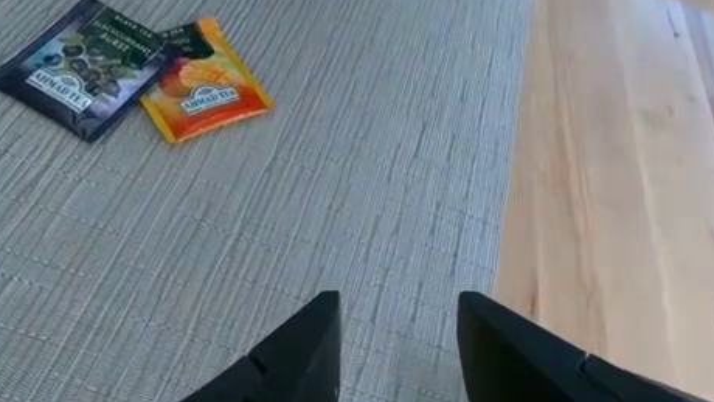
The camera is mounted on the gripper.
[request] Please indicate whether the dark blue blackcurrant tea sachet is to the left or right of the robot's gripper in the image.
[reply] Left.
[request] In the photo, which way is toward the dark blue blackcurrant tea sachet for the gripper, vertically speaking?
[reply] Up.
